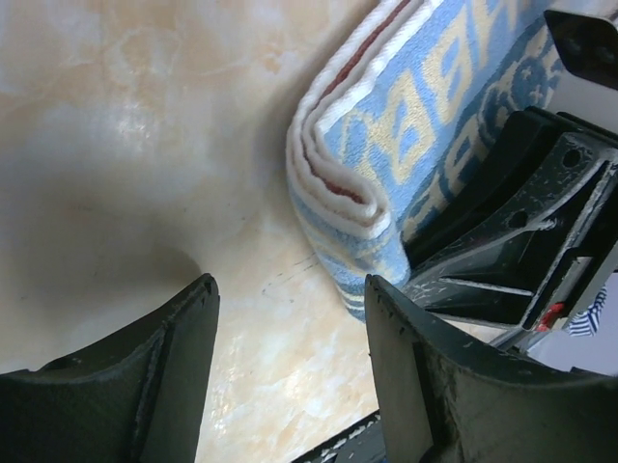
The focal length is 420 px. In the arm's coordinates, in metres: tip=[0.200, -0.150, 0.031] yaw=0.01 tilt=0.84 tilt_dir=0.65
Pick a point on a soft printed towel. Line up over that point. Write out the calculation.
Soft printed towel: pixel (444, 63)
Spot straight below the gripper: (250, 261)
Offset right in the image: about 0.091 m
Offset up in the image: about 0.073 m
Image right, in the arm's axes = (cos(yaw), sin(yaw)) = (cos(0.01), sin(0.01)) = (1.000, 0.010)
Image up, in the arm's axes = (-sin(yaw), cos(yaw)) = (-0.010, 1.000)
Move = offset right * image right + offset up * image up = 0.091 * (1.000, 0.010) + 0.073 * (-0.010, 1.000) = (0.090, 0.074) m
Goal = tip + move = (0.200, -0.150) + (0.090, 0.074) = (0.290, -0.076) m
Length of the move = sqrt(0.090^2 + 0.074^2) = 0.117 m
Lined up before the move (within 0.02 m)? 0.117 >= 0.02, so no
